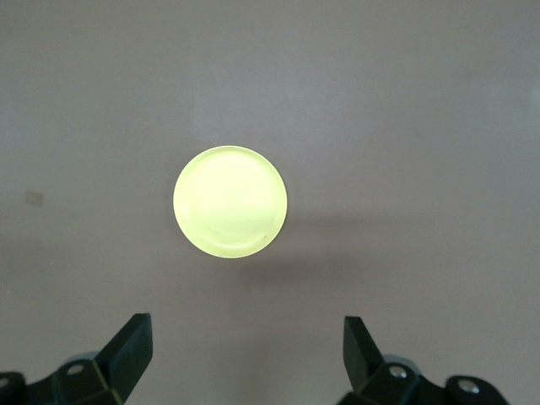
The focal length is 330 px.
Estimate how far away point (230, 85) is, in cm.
52.3
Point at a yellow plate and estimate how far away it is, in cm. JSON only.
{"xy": [229, 198], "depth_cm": 54.4}
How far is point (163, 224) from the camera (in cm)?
55.6
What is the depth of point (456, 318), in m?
0.57
